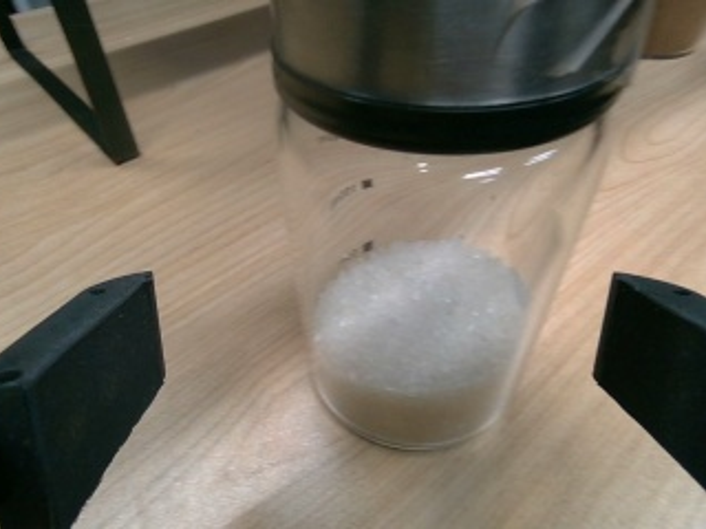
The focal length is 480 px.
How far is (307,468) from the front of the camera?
0.115m

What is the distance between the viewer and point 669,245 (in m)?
0.165

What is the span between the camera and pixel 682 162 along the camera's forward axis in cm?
19.4

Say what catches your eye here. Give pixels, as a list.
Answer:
- white-grain jar [433, 298]

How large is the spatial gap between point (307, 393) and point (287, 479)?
0.90 inches

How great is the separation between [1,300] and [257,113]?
137 millimetres

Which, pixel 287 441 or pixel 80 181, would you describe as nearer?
pixel 287 441

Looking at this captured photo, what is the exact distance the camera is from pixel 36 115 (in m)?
0.238

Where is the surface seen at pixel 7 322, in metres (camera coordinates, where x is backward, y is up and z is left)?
(-0.146, -0.019, 0.110)

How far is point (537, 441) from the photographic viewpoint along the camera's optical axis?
4.70 inches

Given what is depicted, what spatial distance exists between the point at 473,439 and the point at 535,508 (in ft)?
0.063

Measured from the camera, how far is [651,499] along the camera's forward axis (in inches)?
4.36

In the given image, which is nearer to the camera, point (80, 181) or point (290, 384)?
point (290, 384)

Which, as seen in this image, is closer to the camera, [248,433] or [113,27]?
[248,433]

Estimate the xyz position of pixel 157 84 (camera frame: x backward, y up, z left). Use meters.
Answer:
(-0.258, 0.100, 0.108)

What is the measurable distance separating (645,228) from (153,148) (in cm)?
20.1

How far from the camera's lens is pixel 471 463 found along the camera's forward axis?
116 millimetres

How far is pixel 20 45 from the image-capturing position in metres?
0.294
